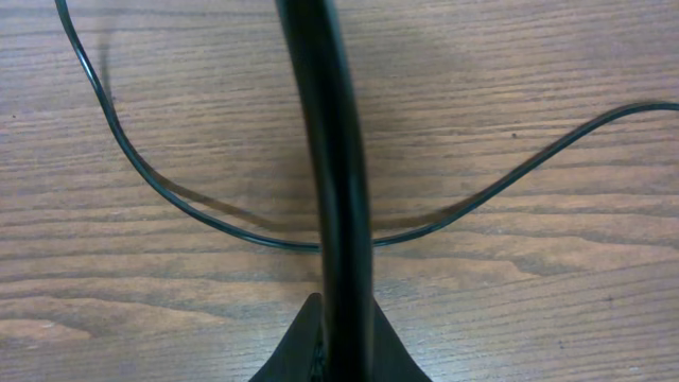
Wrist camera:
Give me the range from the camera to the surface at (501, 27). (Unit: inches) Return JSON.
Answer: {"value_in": 9.1}
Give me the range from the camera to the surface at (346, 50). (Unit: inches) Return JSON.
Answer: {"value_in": 9.0}
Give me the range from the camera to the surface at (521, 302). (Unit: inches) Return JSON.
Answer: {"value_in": 7.5}
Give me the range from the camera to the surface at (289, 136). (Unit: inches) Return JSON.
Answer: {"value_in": 8.5}
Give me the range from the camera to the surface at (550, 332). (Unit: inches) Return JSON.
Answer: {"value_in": 7.4}
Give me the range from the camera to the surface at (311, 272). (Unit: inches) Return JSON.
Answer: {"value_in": 7.7}
